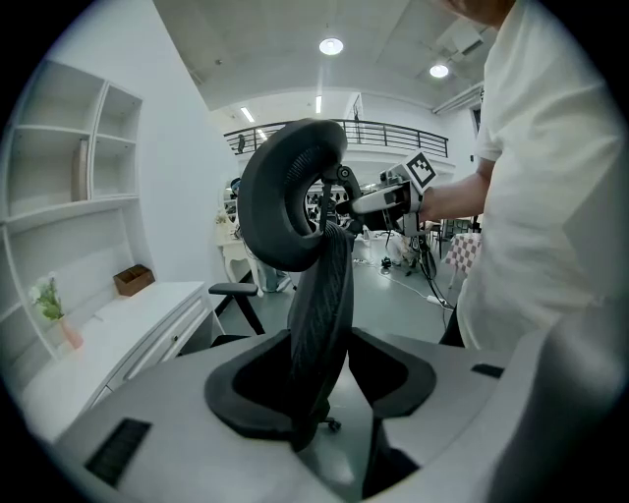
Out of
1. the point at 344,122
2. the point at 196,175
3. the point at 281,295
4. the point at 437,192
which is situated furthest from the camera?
the point at 344,122

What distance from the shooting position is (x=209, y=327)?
72.1 cm

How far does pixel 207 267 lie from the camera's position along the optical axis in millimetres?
1411

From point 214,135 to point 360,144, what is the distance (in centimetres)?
380.2

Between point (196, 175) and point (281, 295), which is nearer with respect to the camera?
point (196, 175)

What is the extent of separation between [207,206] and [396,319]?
2409mm

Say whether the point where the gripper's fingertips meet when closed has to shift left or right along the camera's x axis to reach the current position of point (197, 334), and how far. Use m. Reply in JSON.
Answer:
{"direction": "left", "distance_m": 0.752}

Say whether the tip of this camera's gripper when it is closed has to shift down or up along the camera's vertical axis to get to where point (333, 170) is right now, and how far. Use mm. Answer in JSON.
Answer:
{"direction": "up", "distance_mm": 173}

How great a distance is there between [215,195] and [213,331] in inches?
63.40

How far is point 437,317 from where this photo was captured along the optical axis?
123.7cm

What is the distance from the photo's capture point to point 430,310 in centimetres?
134.9

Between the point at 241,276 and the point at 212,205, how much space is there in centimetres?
110.2

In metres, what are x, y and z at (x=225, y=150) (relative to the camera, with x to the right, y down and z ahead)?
(-1.349, -1.513, 1.753)

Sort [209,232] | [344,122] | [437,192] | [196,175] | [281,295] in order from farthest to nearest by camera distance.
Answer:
1. [344,122]
2. [281,295]
3. [209,232]
4. [196,175]
5. [437,192]

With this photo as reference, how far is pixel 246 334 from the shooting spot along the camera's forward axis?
1284 mm

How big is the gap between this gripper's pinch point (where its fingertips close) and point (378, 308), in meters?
1.717

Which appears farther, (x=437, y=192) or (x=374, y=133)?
(x=374, y=133)

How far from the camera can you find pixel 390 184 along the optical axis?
260mm

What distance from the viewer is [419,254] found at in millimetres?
2129

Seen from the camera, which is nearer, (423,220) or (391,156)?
(423,220)

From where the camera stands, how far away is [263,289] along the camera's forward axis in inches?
79.04

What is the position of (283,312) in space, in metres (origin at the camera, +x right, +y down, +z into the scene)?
(-0.370, 0.698, 1.598)

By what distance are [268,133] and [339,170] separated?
17.669 feet

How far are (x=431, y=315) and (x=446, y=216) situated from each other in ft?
5.276

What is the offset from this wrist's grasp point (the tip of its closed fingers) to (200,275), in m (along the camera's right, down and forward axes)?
(-1.182, 0.187, 1.157)

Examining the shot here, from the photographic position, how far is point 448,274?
77.23 inches

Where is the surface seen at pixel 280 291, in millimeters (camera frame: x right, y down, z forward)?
(-496, 554, 2007)
